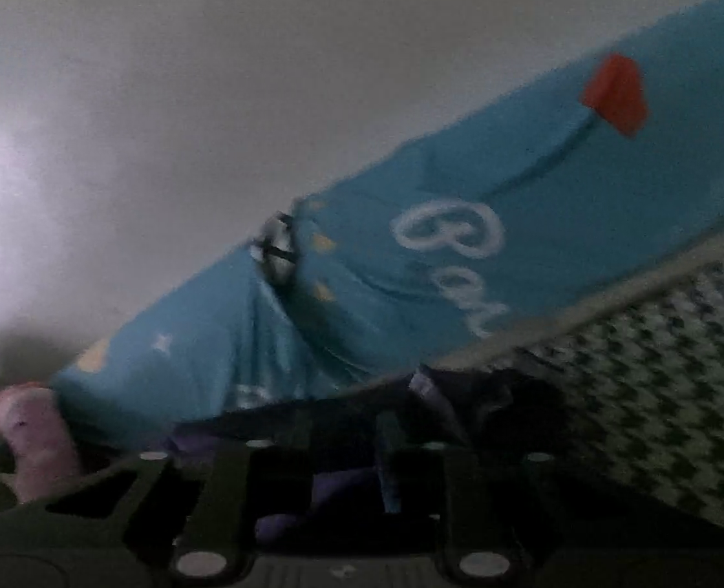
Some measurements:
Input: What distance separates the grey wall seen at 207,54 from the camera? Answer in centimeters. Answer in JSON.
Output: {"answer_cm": 43.6}
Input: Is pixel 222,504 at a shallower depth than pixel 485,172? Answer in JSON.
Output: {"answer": true}
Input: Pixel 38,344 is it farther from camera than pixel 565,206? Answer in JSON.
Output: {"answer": true}
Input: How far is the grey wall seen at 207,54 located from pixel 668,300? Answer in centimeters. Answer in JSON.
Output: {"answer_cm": 47.3}
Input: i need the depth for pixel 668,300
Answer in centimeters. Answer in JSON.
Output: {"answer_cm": 30.0}
